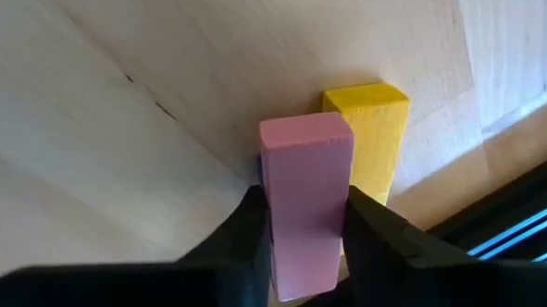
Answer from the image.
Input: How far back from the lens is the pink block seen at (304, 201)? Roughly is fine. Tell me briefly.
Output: The depth of the pink block seen at (304, 201) is 3 inches.
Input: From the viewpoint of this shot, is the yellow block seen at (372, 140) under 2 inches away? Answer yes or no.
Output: No.
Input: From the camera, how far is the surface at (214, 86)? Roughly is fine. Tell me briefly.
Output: The range from the camera to the surface at (214, 86) is 4 inches.
